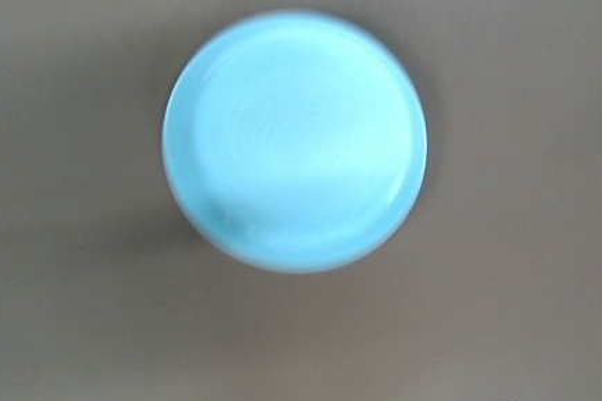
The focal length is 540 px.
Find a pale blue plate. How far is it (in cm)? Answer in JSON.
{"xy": [296, 130], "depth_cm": 38.1}
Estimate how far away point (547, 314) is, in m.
0.46
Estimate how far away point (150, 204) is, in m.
0.40
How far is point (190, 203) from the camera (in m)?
0.39
